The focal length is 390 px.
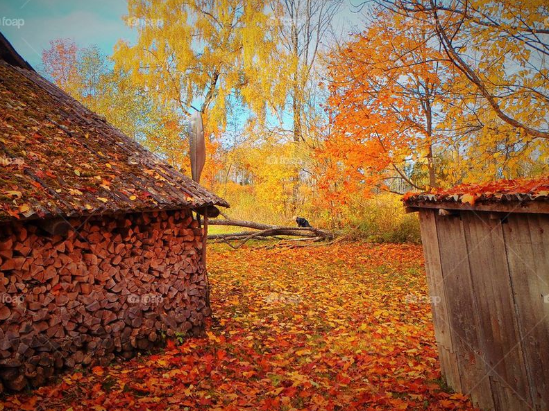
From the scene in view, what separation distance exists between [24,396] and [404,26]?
30.8ft

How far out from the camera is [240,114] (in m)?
22.3

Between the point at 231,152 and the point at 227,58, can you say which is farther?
the point at 231,152

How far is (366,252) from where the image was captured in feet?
40.8

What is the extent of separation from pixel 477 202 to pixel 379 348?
9.86 ft

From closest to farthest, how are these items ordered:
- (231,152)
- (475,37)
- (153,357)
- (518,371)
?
(518,371) < (153,357) < (475,37) < (231,152)

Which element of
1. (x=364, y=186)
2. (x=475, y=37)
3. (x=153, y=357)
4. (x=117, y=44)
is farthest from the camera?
(x=117, y=44)

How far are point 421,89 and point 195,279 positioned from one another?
8.19 meters

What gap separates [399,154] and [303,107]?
1097 centimetres

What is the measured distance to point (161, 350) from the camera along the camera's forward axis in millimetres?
5283

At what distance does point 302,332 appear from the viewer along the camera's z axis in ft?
20.7

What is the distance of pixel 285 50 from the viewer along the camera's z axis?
68.7ft

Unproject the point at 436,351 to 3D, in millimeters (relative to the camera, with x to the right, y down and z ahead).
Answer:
(2290, 2065, 5544)

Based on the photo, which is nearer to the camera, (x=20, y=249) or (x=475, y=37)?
(x=20, y=249)

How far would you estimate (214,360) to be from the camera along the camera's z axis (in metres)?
5.15

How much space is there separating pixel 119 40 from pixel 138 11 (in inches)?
68.4

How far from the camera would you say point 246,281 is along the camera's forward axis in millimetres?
9232

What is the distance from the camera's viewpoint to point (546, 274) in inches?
117

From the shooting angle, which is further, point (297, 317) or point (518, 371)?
point (297, 317)

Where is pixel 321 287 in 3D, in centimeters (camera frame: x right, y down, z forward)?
(106, 185, 880)

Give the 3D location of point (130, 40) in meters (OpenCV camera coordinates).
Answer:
(-6.83, -7.81, 18.34)

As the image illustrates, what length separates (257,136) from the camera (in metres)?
20.5

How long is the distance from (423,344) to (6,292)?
17.7 ft
